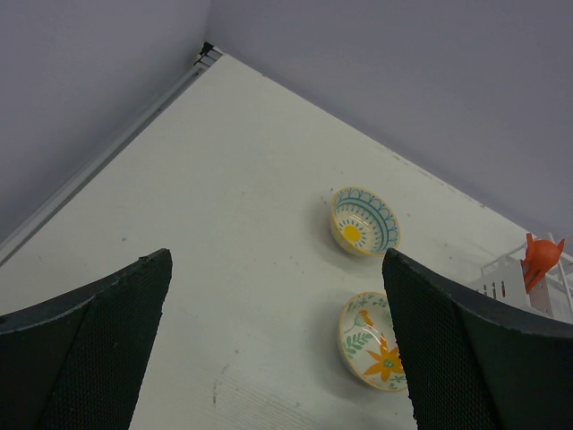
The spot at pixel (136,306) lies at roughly 120mm from the camera.
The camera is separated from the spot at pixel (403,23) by 601mm.
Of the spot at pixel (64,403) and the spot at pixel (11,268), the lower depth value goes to the spot at pixel (64,403).
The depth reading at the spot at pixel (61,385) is 82mm.
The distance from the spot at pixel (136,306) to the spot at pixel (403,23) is 654mm.
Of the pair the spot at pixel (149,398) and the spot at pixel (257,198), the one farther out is the spot at pixel (257,198).
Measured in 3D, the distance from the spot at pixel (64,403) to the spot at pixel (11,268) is 369mm.
